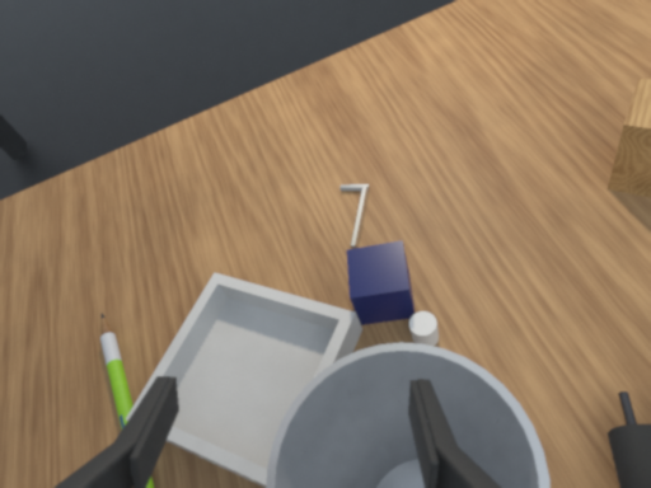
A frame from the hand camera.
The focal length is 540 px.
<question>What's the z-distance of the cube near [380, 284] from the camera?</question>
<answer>The cube near [380, 284] sits about 28.5 cm away.</answer>
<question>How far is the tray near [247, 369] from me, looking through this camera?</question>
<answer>The depth is 30.8 cm.</answer>
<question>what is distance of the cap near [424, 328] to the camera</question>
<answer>Somewhere near 28.1 cm.</answer>
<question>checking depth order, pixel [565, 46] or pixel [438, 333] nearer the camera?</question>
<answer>The nearer one is pixel [438, 333].</answer>
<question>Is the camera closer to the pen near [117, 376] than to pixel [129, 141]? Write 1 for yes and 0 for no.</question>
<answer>1</answer>
